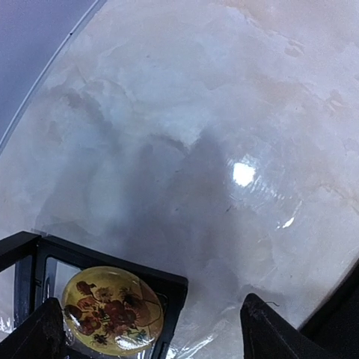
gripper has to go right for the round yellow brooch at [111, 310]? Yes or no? no
